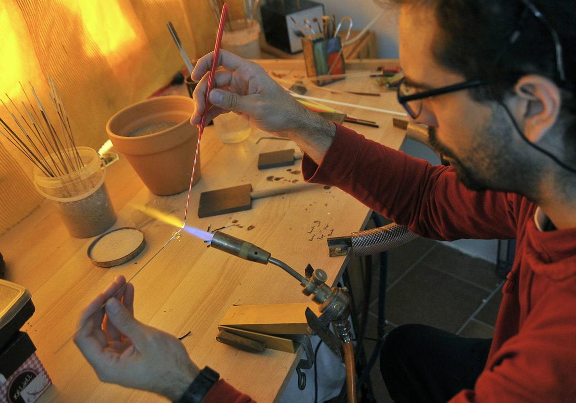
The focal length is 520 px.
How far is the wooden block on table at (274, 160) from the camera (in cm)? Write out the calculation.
Edges: (257, 162), (295, 156)
Real span ≈ 10.7 cm
Span in pixels = √((295 - 257)² + (162 - 156)²) = 38 px
Distance from the camera = focal length · real span / span in pixels = 520 · 10.7 / 38 = 146.4 cm
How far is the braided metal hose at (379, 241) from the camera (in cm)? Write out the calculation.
Edges: (352, 252), (416, 235)
Real span ≈ 14.1 cm
Span in pixels = √((416 - 352)² + (252 - 235)²) = 66 px
Distance from the camera = focal length · real span / span in pixels = 520 · 14.1 / 66 = 111.1 cm
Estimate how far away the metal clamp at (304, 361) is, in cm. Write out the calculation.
Edges: (297, 335), (304, 389)
Real span ≈ 10.4 cm
Span in pixels = √((304 - 297)² + (389 - 335)²) = 54 px
Distance from the camera = focal length · real span / span in pixels = 520 · 10.4 / 54 = 100.1 cm
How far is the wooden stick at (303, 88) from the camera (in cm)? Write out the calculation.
Edges: (275, 80), (380, 95)
Real span ≈ 36.2 cm
Span in pixels = √((380 - 275)² + (95 - 80)²) = 106 px
Distance from the camera = focal length · real span / span in pixels = 520 · 36.2 / 106 = 177.6 cm
